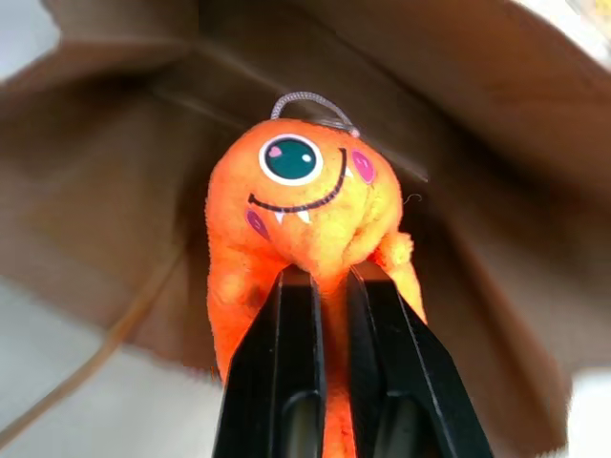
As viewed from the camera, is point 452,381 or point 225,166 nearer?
point 452,381

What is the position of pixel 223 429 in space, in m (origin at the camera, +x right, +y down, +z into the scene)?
(-0.011, 0.031, 0.057)

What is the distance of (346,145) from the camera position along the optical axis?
0.341ft

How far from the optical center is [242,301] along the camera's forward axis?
0.102m

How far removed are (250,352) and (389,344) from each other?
25mm

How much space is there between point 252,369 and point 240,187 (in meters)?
0.052

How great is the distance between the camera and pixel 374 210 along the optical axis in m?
0.102

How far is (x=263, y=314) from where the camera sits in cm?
7.5

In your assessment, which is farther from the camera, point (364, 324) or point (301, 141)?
point (301, 141)

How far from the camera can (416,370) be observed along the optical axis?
0.204 feet

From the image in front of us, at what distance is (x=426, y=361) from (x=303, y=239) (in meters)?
0.040

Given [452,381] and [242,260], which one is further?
[242,260]

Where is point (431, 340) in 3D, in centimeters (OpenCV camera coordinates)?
(2.4, 2.0, 6.8)

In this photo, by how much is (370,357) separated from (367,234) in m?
0.040

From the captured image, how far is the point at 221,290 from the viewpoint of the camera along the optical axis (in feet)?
0.339

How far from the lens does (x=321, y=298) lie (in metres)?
0.092

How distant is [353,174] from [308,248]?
0.077 ft

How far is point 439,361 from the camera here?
2.54 inches

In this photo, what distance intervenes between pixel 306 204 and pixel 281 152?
0.017m

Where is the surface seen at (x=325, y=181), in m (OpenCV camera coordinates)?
(0.006, -0.012, 0.095)

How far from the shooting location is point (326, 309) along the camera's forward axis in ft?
0.297
